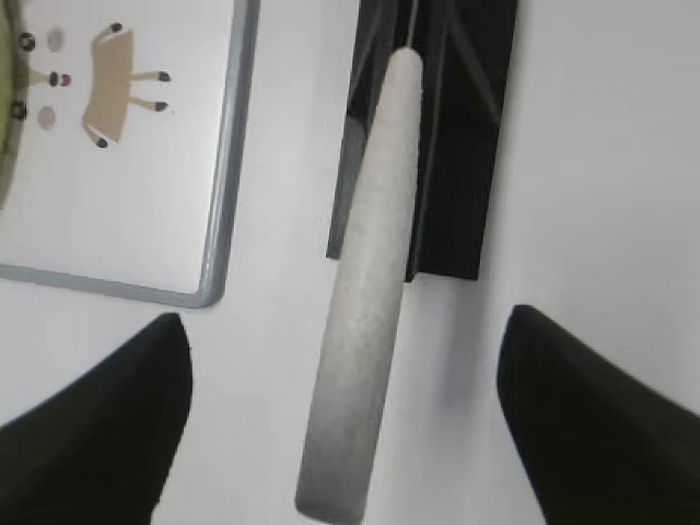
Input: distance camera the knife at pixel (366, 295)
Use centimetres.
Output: 13.3 centimetres
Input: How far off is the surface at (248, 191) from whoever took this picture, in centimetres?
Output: 28.7 centimetres
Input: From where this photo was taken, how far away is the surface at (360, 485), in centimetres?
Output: 13.5 centimetres
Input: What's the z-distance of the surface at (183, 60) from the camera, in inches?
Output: 11.2 inches
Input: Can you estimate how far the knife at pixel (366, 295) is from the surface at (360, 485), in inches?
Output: 1.9 inches
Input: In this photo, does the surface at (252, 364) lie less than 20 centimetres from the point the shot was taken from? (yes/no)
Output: no
